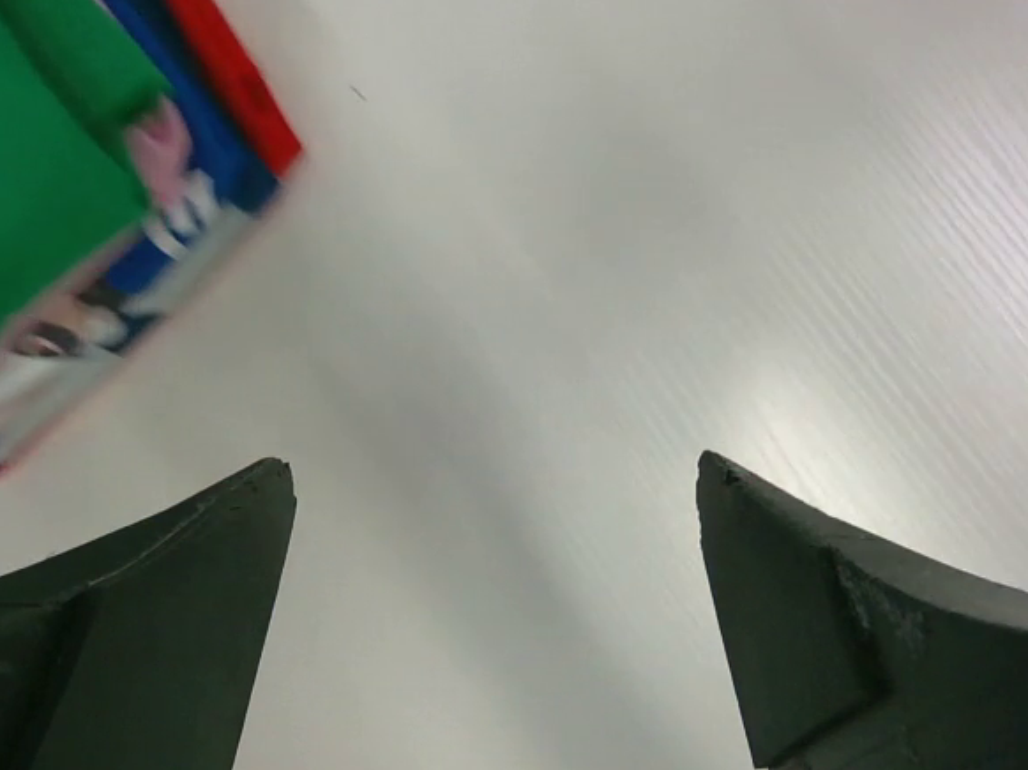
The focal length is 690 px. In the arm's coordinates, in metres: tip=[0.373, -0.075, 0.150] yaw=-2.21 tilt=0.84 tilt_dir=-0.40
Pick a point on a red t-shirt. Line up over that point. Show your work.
Red t-shirt: pixel (230, 67)
Spot straight below the gripper: (578, 415)
Gap right in the image ≈ -0.133 m
Gap up in the image ≈ 0.139 m
Image right, in the arm's axes = (cos(yaw), sin(yaw)) = (cos(-2.21), sin(-2.21)) = (-0.597, -0.803)
Image up, in the arm's axes = (-sin(yaw), cos(yaw)) = (0.803, -0.597)
Move = gap right · image right + gap up · image up = -0.133 · (-0.597, -0.803) + 0.139 · (0.803, -0.597) = (0.191, 0.024) m
New position = tip + move = (0.373, -0.075) + (0.191, 0.024) = (0.564, -0.051) m
Distance to move = √(0.191² + 0.024²) = 0.193 m
Lined up to begin with (within 0.02 m)? 0.193 ≥ 0.02, so no
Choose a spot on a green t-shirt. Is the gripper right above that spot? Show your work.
Green t-shirt: pixel (0, 156)
Spot straight below the gripper: (578, 415)
Gap right in the image ≈ -0.154 m
Gap up in the image ≈ 0.086 m
Image right, in the arm's axes = (cos(yaw), sin(yaw)) = (cos(-2.21), sin(-2.21)) = (-0.597, -0.803)
Image up, in the arm's axes = (-sin(yaw), cos(yaw)) = (0.803, -0.597)
Move = gap right · image right + gap up · image up = -0.154 · (-0.597, -0.803) + 0.086 · (0.803, -0.597) = (0.161, 0.072) m
New position = tip + move = (0.373, -0.075) + (0.161, 0.072) = (0.534, -0.003) m
Distance to move = √(0.161² + 0.072²) = 0.176 m
Lined up (within 0.02 m)? 0.176 ≥ 0.02, so no
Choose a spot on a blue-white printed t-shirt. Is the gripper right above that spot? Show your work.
Blue-white printed t-shirt: pixel (142, 262)
Spot straight below the gripper: (578, 415)
Gap right in the image ≈ -0.158 m
Gap up in the image ≈ 0.061 m
Image right, in the arm's axes = (cos(yaw), sin(yaw)) = (cos(-2.21), sin(-2.21)) = (-0.597, -0.803)
Image up, in the arm's axes = (-sin(yaw), cos(yaw)) = (0.803, -0.597)
Move = gap right · image right + gap up · image up = -0.158 · (-0.597, -0.803) + 0.061 · (0.803, -0.597) = (0.143, 0.090) m
New position = tip + move = (0.373, -0.075) + (0.143, 0.090) = (0.516, 0.015) m
Distance to move = √(0.143² + 0.090²) = 0.169 m
Lined up (within 0.02 m)? 0.169 ≥ 0.02, so no
